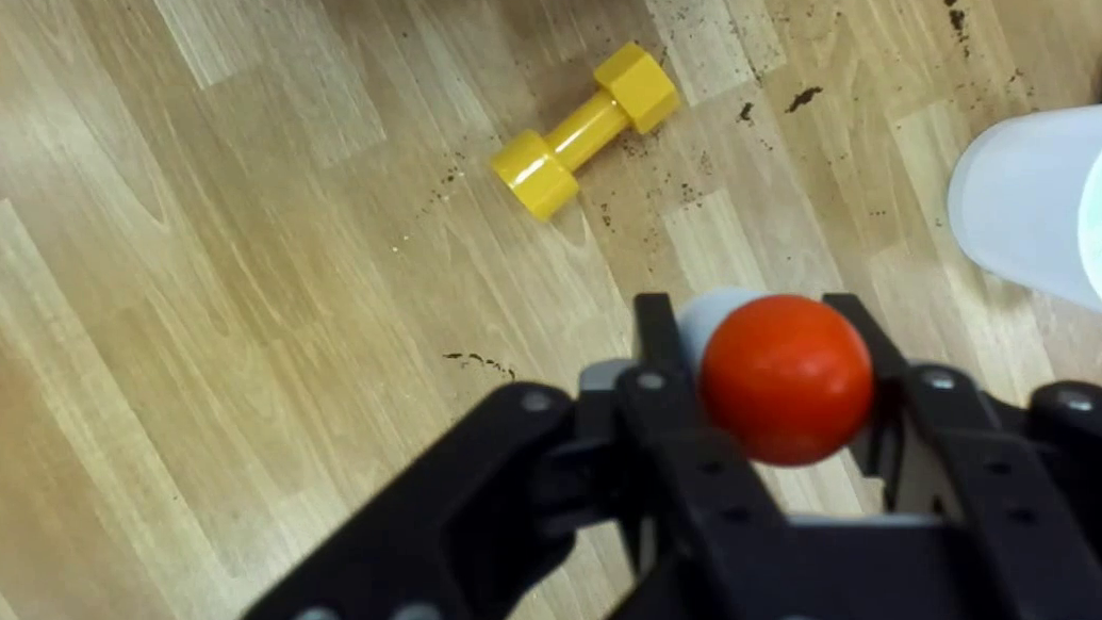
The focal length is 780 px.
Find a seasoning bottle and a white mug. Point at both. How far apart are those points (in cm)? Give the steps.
Seasoning bottle: pixel (785, 380), depth ~ 13.0 cm
White mug: pixel (1040, 201), depth ~ 25.2 cm
Gap in the image plane ~ 11.6 cm
Depth gap = 25.2 - 13.0 = 12.2 cm
Straight-line distance = sqrt(gap in the image plane**2 + depth gap**2) = sqrt(11.6**2 + 12.2**2) = 16.8 cm
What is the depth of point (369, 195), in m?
0.295
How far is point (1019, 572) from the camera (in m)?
0.077
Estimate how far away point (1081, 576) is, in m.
0.076
